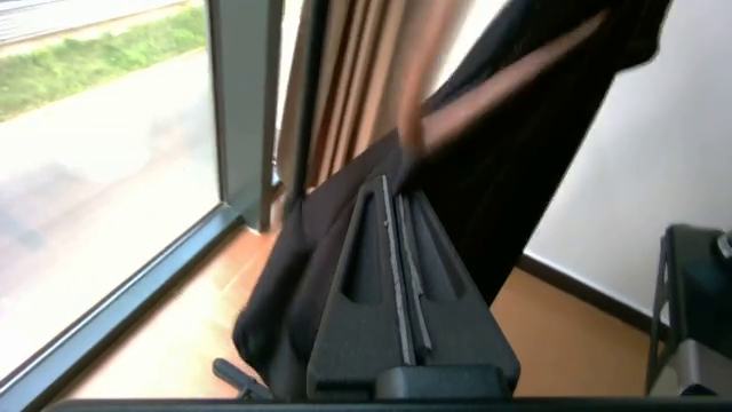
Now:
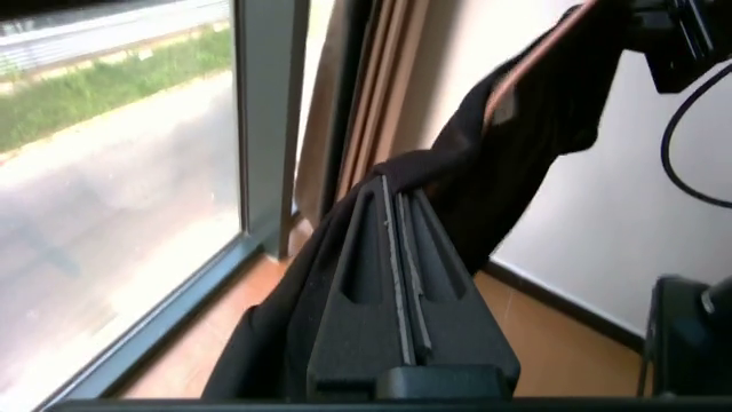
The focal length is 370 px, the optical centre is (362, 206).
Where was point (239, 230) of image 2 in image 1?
[218, 202]
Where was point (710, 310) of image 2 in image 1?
[728, 255]
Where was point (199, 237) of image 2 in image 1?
[174, 207]
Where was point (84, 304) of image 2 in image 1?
[45, 276]
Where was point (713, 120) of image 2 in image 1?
[713, 77]
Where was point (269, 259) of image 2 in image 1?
[250, 230]
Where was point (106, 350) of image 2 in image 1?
[73, 325]
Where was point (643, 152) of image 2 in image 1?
[639, 114]
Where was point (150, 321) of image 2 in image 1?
[121, 294]
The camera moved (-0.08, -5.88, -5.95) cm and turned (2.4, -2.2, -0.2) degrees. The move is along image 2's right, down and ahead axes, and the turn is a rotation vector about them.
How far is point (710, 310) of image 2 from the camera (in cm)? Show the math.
In image 1: (728, 255)
Lens distortion: too large to triangulate
Estimated depth ≈ 46.8 cm
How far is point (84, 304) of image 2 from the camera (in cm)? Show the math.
In image 1: (45, 276)
Lens distortion: small
With the camera's turn undone = (45, 276) rotated by (-2.4, 2.2, 0.2) degrees = (66, 289)
Shift in x = 66 − 84 = -18 px
Pixels from centre = 66 − 362 = -296 px
Depth = (focal length × move right − pixels from centre × move ahead) / shift = (370 × (-0.08) − (-296) × (-5.95)) / (-18) = (-29.6 − 1761.2) / (-18) = -1790.8 / (-18) = 99.5 cm
